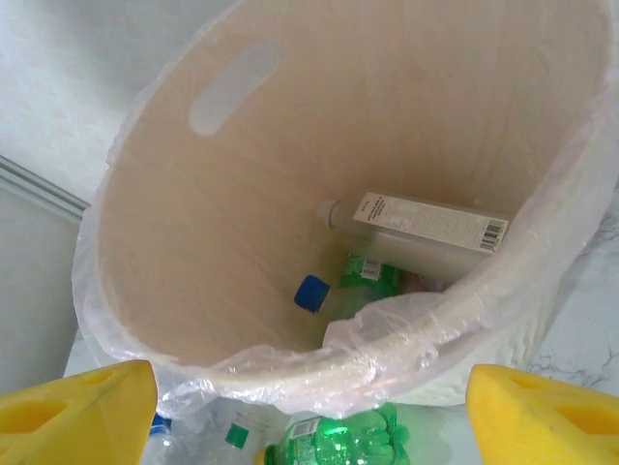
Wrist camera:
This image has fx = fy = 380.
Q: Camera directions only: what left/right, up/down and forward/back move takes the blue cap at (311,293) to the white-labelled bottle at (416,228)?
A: 8.8 cm right, 6.3 cm up, 5.8 cm back
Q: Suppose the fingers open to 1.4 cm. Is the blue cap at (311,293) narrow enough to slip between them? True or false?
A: false
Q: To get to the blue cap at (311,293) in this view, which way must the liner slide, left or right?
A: left
